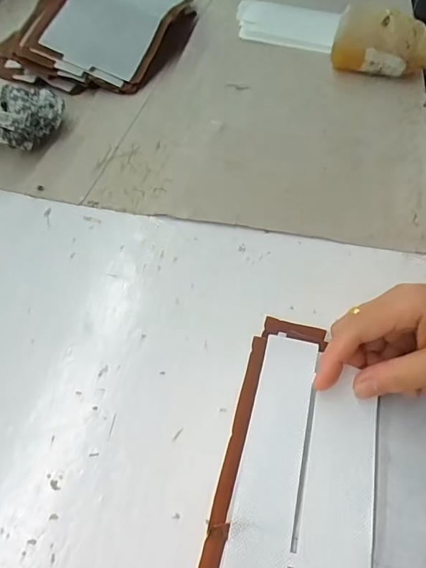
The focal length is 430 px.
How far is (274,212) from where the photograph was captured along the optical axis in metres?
0.367

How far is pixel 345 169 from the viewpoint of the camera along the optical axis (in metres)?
0.405

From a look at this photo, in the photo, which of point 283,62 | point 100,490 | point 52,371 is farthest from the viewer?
point 283,62

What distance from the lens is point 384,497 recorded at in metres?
0.225

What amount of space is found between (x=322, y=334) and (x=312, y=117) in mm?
274

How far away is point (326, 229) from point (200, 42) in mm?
372

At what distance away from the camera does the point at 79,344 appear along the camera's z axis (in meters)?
0.292

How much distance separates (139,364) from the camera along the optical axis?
28.3 cm

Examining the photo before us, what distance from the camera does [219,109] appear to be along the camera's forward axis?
0.466 m

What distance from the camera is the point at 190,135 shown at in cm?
43.6

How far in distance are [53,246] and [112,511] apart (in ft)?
0.677

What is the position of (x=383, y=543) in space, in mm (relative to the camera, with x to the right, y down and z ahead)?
(85, 130, 212)

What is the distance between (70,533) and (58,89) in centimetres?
45.0

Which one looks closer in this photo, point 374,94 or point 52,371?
point 52,371

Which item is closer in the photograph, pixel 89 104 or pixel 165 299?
pixel 165 299

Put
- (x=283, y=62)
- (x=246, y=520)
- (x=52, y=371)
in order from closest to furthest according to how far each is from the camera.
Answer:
(x=246, y=520) < (x=52, y=371) < (x=283, y=62)

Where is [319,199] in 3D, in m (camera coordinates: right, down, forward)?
(0.094, -0.075, 0.376)

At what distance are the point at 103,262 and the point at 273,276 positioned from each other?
134 mm

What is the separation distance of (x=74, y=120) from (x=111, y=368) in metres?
0.298

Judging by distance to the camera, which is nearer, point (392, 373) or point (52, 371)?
point (392, 373)

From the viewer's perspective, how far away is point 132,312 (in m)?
0.308

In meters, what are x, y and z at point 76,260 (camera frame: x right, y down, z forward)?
(-0.108, -0.019, 0.338)

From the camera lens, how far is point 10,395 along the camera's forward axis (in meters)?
0.267
